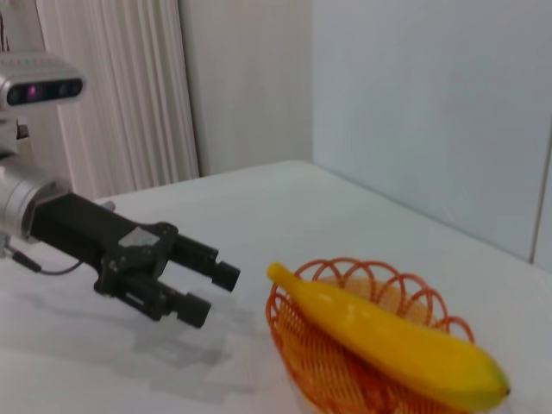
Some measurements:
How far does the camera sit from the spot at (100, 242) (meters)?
The depth is 0.344 metres.
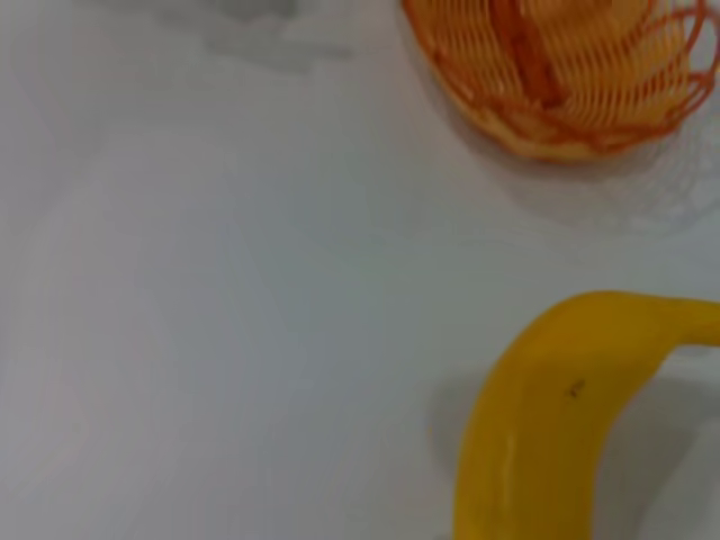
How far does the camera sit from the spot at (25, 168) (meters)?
The depth is 0.295 metres.
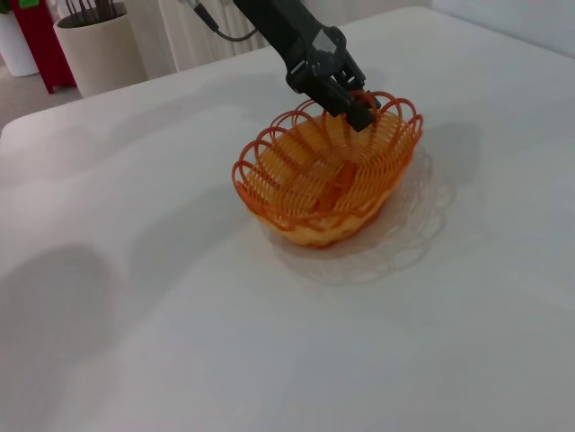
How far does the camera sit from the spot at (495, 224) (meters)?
The depth is 0.362 metres.
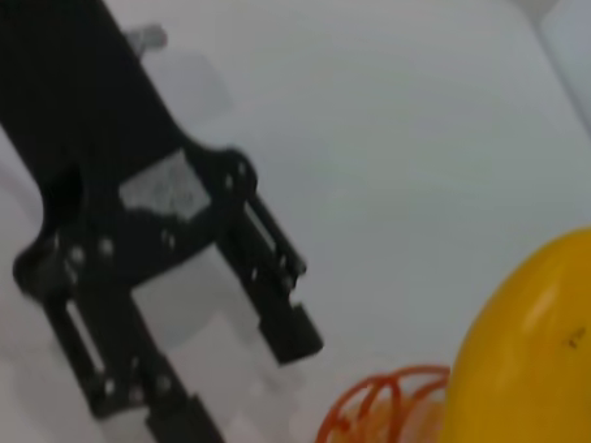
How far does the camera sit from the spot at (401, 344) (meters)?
The depth is 0.355 metres.
